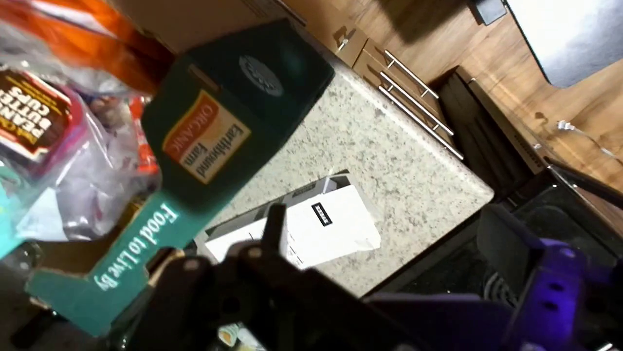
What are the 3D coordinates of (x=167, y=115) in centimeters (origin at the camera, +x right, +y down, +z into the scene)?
(-12.3, -5.1, 30.0)

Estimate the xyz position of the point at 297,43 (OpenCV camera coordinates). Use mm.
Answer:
(-23, -184, 493)

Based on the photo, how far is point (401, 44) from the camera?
1.32 metres

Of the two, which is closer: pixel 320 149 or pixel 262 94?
pixel 262 94

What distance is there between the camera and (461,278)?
625 mm

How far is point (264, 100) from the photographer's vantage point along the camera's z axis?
315 millimetres

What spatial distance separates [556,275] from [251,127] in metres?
0.24

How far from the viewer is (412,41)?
1.31m

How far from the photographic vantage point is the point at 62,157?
425 millimetres

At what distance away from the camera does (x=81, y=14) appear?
0.28 metres

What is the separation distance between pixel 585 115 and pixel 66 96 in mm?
1540

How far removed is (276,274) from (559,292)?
0.239 feet

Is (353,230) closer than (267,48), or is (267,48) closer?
(267,48)

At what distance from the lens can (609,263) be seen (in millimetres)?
508

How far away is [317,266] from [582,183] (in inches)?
18.76

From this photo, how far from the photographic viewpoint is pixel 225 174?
1.034 ft

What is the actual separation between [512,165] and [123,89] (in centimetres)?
58.9

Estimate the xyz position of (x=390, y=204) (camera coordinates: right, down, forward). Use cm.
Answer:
(13.3, 5.0, 62.8)

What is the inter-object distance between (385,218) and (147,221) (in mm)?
411

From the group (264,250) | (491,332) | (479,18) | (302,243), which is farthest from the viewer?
(479,18)

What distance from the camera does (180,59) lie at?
0.908ft

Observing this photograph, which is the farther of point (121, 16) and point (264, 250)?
point (121, 16)

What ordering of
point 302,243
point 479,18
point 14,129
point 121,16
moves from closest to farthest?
point 121,16 < point 14,129 < point 302,243 < point 479,18
